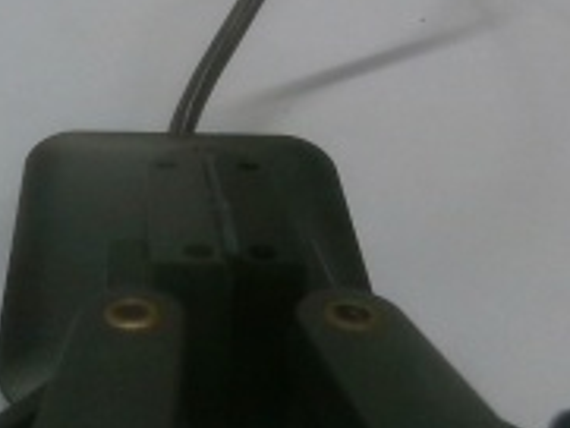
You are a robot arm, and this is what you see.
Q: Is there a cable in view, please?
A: Yes, there is.
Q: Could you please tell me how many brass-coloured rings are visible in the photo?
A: There are two brass-coloured rings.
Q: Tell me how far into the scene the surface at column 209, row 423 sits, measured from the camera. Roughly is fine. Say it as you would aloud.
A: Eighty-three millimetres
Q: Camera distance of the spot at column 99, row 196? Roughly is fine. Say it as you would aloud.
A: One hundred eleven millimetres
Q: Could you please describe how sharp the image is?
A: Rather soft and blurry.
